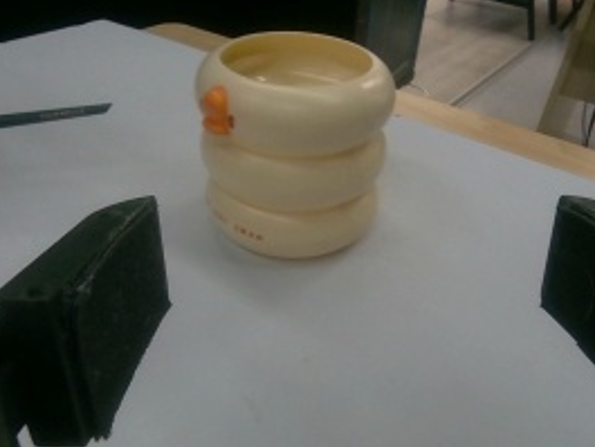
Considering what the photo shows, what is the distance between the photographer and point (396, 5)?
1.72 metres

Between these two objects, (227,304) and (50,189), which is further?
(50,189)

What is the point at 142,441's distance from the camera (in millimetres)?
191

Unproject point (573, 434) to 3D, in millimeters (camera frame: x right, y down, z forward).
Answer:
(115, 88, 194)

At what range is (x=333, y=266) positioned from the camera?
0.27 metres

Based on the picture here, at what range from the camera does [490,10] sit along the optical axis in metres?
3.46

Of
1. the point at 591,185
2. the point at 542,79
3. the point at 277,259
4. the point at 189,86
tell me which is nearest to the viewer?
the point at 277,259

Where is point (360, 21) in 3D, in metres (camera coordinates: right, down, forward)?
(0.198, -0.628, 1.526)

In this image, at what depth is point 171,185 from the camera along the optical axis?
0.33 m

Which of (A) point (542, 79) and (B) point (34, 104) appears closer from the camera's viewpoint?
(B) point (34, 104)

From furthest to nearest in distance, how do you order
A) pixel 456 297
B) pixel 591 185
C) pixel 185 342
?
pixel 591 185, pixel 456 297, pixel 185 342

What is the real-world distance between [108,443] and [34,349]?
14.5cm

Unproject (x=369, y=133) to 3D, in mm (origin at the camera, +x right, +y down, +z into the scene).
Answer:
(36, -44, 240)

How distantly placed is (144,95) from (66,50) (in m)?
0.14

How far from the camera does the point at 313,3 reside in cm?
144.4

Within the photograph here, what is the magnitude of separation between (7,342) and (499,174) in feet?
1.16

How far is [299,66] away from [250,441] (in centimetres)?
20.2

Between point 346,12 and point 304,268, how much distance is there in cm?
139.4

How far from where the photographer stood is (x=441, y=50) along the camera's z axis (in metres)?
2.70

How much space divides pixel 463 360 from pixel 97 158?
280 mm

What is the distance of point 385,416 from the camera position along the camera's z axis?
0.659 ft

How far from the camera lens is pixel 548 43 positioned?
2.90 meters

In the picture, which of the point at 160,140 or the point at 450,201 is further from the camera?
the point at 160,140
